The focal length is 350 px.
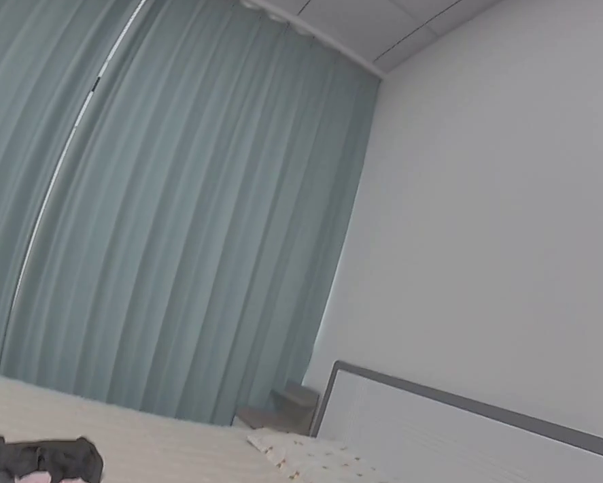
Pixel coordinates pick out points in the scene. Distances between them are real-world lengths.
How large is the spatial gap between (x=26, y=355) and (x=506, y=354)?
1981 millimetres

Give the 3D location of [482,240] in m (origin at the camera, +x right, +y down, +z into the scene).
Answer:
(0.691, -0.031, 1.321)

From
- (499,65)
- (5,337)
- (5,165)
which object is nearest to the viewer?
(5,337)

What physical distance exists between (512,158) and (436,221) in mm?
420

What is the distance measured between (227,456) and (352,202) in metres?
1.700

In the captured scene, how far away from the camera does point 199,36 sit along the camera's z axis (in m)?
1.984

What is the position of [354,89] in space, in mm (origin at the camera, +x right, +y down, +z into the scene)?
(375, -1055, 2467)

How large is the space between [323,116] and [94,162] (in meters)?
1.387

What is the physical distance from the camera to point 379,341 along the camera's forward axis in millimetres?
1580

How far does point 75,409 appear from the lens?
101.4 cm

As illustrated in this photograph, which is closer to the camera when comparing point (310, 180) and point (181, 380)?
point (181, 380)

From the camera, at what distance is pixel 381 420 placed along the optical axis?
1303 millimetres

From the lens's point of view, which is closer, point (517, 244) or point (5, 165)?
point (517, 244)

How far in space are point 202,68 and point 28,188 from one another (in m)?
1.139

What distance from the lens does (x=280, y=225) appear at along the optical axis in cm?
204.0

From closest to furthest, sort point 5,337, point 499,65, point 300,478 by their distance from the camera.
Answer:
point 300,478, point 5,337, point 499,65

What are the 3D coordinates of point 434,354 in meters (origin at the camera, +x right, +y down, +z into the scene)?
(0.520, 0.406, 1.273)

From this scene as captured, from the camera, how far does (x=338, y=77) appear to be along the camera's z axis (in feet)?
7.930

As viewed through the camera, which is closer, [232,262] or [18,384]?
[18,384]

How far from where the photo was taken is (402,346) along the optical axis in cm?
143.8

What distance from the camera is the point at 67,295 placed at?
143.5cm

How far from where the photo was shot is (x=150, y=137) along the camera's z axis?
175.0 centimetres

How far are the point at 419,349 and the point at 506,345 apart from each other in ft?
1.248
